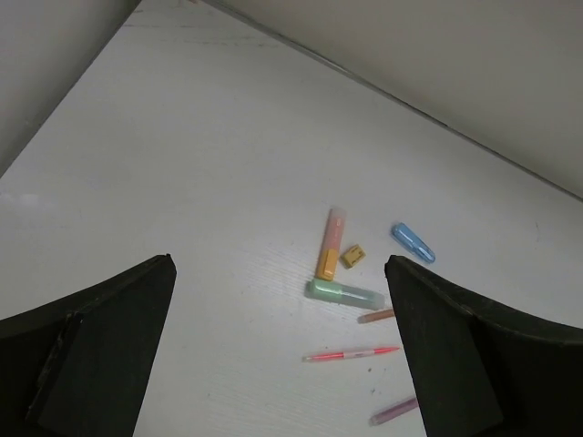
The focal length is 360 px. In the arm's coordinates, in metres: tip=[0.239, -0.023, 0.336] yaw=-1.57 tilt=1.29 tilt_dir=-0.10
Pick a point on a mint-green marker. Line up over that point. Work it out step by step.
Mint-green marker: at (343, 293)
Spot straight below the gripper: (207, 331)
Error right in the picture: about 0.182 m
Error up in the picture: about 0.055 m
Picture right, in the arm's axes = (cos(yaw), sin(yaw)) = (cos(-1.57), sin(-1.57)) = (0.001, -1.000)
Picture up, in the arm's axes = (-sin(yaw), cos(yaw)) = (1.000, 0.001)
Move = error right * picture right + error up * picture up = 0.182 * (0.001, -1.000) + 0.055 * (1.000, 0.001) = (0.055, -0.182) m
Target = tip + move = (0.239, -0.023) + (0.055, -0.182) = (0.294, -0.205) m
Distance to move = sqrt(0.055^2 + (-0.182)^2) = 0.190 m
Lined up to begin with (within 0.02 m)? 0.190 >= 0.02, so no
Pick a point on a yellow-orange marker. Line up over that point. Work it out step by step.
Yellow-orange marker: at (330, 244)
Spot straight below the gripper: (207, 331)
Error right in the picture: about 0.166 m
Error up in the picture: about 0.128 m
Picture right, in the arm's axes = (cos(yaw), sin(yaw)) = (cos(-1.57), sin(-1.57)) = (0.001, -1.000)
Picture up, in the arm's axes = (-sin(yaw), cos(yaw)) = (1.000, 0.001)
Move = error right * picture right + error up * picture up = 0.166 * (0.001, -1.000) + 0.128 * (1.000, 0.001) = (0.128, -0.166) m
Target = tip + move = (0.239, -0.023) + (0.128, -0.166) = (0.367, -0.189) m
Distance to move = sqrt(0.128^2 + (-0.166)^2) = 0.210 m
Lined up to begin with (within 0.02 m)? 0.210 >= 0.02, so no
